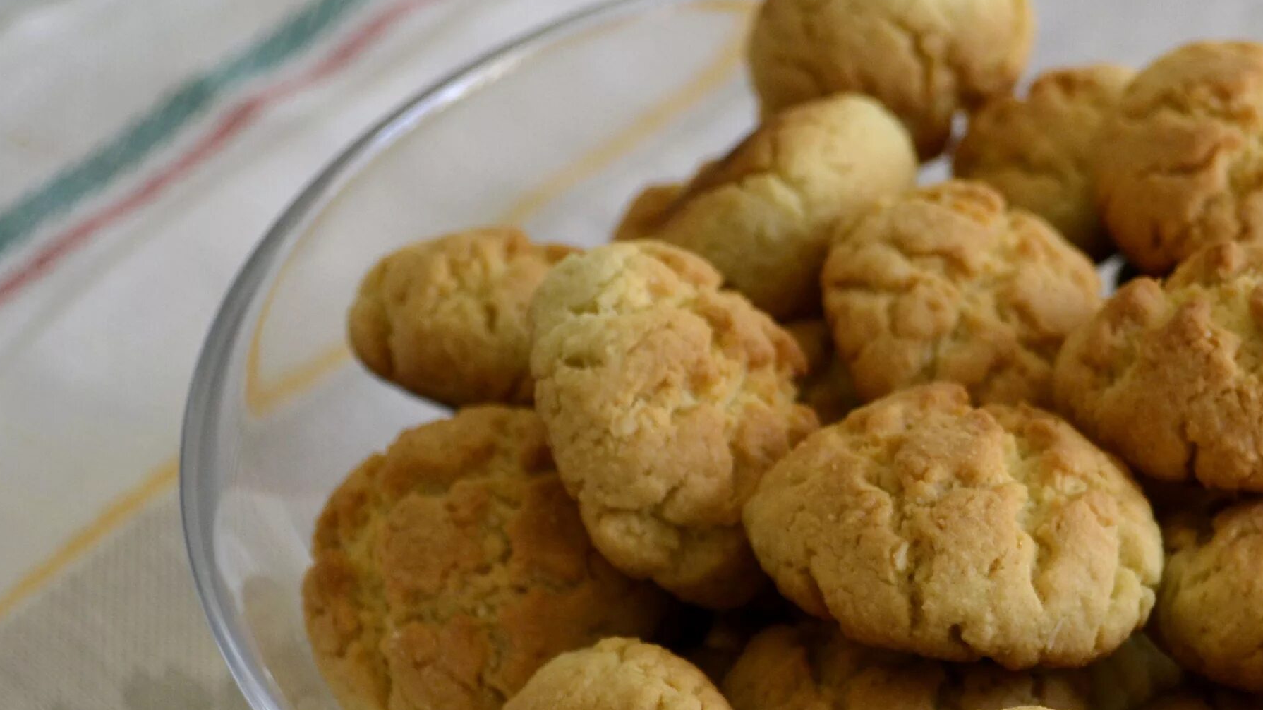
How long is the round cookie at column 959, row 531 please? 5.4cm
